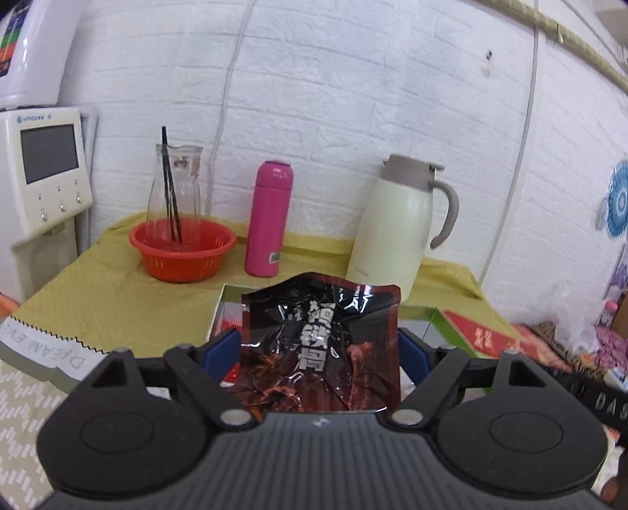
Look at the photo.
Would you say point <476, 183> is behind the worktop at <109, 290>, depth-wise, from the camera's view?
yes
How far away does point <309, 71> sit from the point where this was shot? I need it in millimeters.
455 mm
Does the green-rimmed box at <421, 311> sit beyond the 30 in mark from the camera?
no
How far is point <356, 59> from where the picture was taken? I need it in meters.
0.453 m
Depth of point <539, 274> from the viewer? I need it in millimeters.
700 mm
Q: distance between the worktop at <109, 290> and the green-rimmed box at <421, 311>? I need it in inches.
17.2 in
